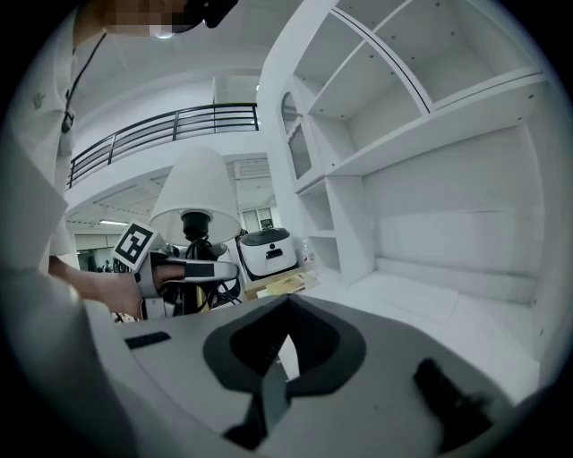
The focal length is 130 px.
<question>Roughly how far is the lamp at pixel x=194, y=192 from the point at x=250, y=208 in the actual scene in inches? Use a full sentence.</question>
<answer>The direct distance between the lamp at pixel x=194, y=192 and the point at x=250, y=208 works out to 156.8 inches.</answer>
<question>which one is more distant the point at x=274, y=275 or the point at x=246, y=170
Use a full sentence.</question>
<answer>Between the point at x=274, y=275 and the point at x=246, y=170, the greater distance from the camera belongs to the point at x=246, y=170.</answer>
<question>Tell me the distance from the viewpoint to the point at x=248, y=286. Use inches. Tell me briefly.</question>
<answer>The depth of the point at x=248, y=286 is 40.0 inches.</answer>
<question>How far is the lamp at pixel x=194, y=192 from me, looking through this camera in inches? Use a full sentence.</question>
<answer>Along the camera's viewing axis, the lamp at pixel x=194, y=192 is 7.0 inches out.</answer>
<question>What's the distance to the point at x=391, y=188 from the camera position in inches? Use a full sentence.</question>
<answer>Measured from the camera, the point at x=391, y=188 is 19.6 inches away.</answer>
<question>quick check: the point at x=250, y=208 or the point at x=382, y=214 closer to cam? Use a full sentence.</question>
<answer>Depth-wise, of the point at x=250, y=208 and the point at x=382, y=214, the nearer is the point at x=382, y=214.</answer>
